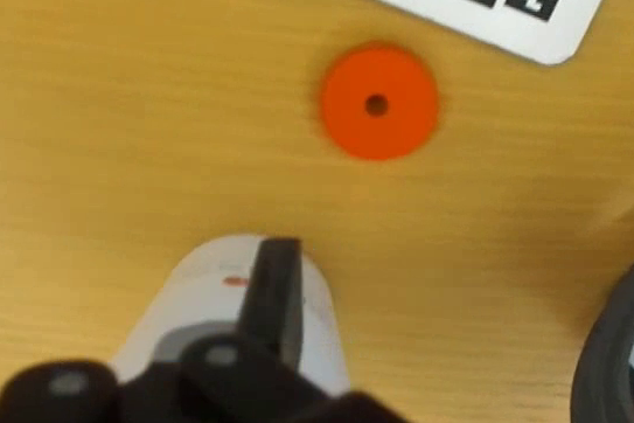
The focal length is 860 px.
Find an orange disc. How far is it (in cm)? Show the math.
Location: (376, 87)
Endpoints: (320, 102), (438, 102)
Size in pixels = 438 - 320 = 118 px
Real size ≈ 3.7 cm
Depth = focal length * real size / size in pixels = 860 * 3.7 / 118 = 27.0 cm
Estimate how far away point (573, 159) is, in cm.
28.4
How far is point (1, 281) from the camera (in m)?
0.29
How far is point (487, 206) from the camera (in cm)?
28.9
